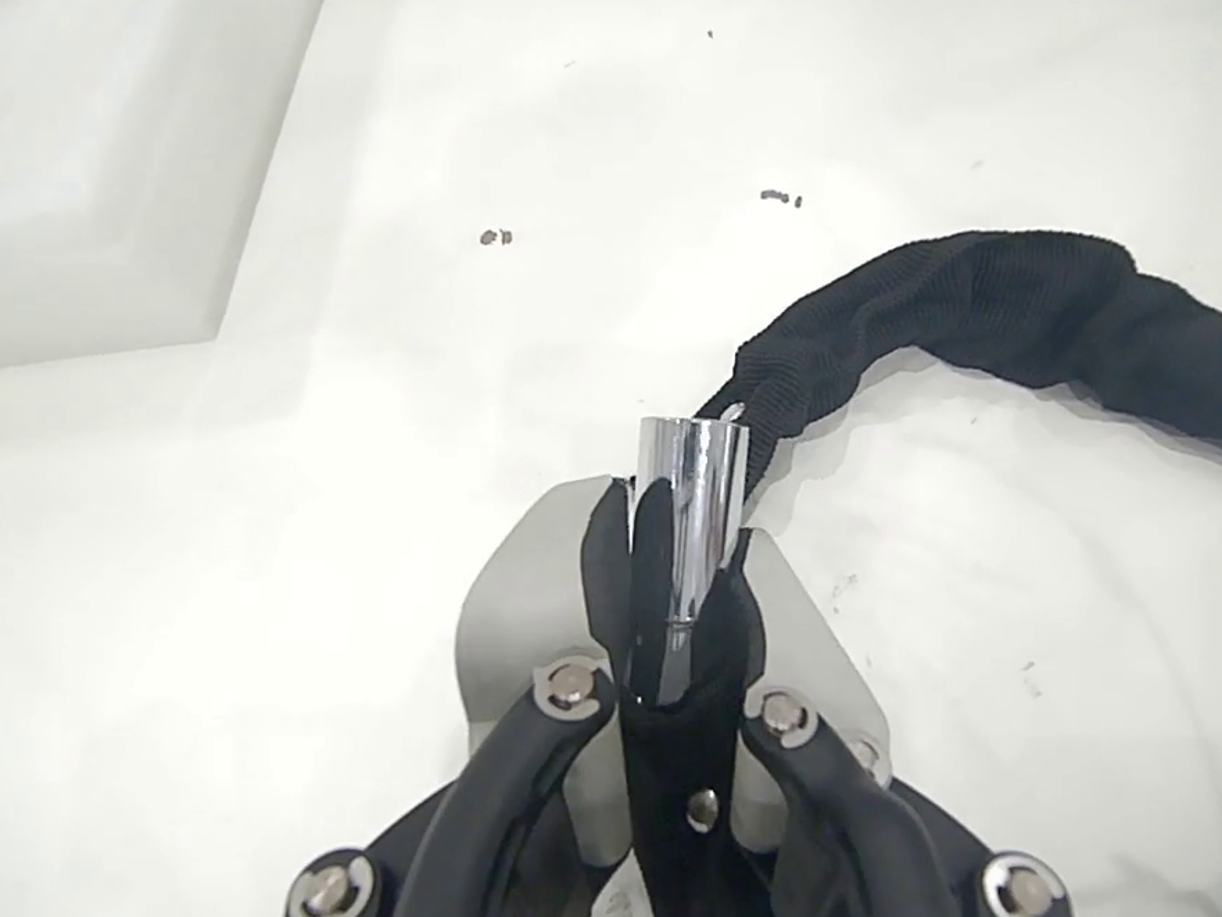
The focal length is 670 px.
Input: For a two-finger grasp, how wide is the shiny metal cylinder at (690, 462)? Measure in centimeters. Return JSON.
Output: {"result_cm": 1.6}
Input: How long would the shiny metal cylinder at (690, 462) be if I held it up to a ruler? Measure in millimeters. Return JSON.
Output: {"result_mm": 49}
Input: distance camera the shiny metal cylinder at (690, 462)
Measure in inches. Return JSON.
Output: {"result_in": 4.5}
